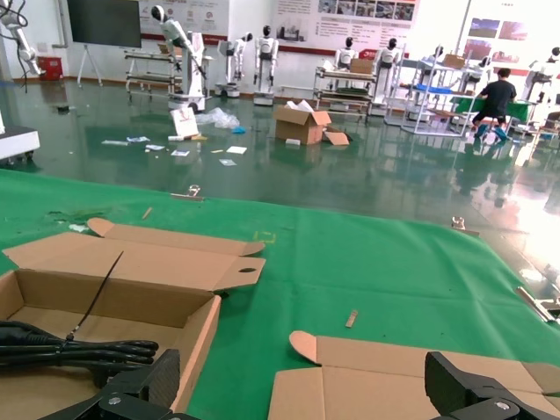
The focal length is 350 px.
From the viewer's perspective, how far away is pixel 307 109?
3762 millimetres

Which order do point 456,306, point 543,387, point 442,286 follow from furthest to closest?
point 442,286, point 456,306, point 543,387

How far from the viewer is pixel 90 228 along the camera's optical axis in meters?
0.565

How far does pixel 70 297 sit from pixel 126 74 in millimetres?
5954

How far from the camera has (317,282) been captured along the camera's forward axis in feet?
1.671

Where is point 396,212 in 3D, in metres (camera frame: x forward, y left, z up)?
(2.676, -0.904, -0.018)

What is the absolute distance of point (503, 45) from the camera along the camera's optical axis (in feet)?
15.185

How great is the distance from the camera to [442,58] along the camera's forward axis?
4685 mm

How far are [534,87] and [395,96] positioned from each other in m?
1.797

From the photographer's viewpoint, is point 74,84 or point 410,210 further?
point 74,84

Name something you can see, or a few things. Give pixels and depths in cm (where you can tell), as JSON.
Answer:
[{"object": "plain lid", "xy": [395, 386], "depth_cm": 34.4}, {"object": "cable", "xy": [78, 351]}]

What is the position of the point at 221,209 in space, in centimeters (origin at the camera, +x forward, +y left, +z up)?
(70.3, 11.8, 0.1)

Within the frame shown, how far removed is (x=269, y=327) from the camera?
41.8 centimetres

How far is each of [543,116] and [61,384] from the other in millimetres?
5833

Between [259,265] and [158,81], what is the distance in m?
5.505

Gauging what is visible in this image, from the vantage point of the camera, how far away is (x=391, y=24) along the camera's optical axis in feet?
16.402

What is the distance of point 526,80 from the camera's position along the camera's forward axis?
15.051ft
